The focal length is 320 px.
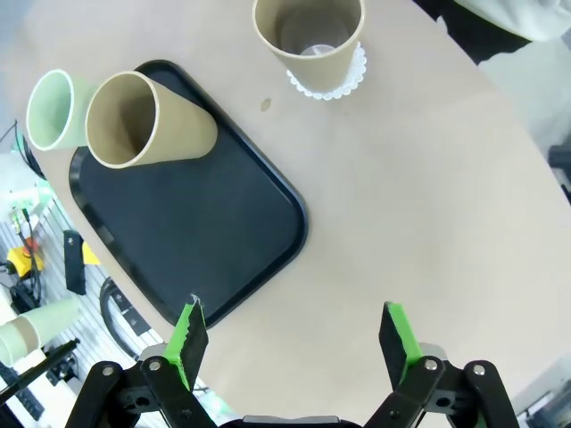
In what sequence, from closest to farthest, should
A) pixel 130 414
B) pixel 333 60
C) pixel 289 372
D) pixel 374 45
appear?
1. pixel 130 414
2. pixel 333 60
3. pixel 374 45
4. pixel 289 372

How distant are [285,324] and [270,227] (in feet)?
0.434

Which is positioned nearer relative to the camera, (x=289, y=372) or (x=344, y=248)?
(x=344, y=248)

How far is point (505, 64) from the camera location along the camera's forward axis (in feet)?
3.415

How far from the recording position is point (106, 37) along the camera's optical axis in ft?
1.301

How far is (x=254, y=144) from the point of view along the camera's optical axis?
0.387m

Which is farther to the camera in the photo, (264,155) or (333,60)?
(264,155)

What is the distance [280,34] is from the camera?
27.5 cm

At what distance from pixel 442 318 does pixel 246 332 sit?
0.874 feet

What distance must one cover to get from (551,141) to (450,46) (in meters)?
1.215

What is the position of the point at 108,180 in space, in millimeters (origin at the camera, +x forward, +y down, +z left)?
(430, -66, 267)

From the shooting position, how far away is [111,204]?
0.436 meters

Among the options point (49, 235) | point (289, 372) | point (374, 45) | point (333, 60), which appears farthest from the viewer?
point (49, 235)

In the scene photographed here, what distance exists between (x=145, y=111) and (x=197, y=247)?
18.8cm

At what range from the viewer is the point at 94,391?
78 mm

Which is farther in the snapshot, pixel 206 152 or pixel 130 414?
pixel 206 152

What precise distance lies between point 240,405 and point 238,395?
0.021 m

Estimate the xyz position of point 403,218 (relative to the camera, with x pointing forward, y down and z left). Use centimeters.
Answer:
(37.1, -0.7, -13.9)

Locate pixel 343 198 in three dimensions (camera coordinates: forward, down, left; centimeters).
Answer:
(38.0, -3.1, -6.6)

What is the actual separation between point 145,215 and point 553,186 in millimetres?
567

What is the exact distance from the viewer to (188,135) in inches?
11.96

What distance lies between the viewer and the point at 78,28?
1.320 ft

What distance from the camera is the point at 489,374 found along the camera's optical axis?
8.3cm
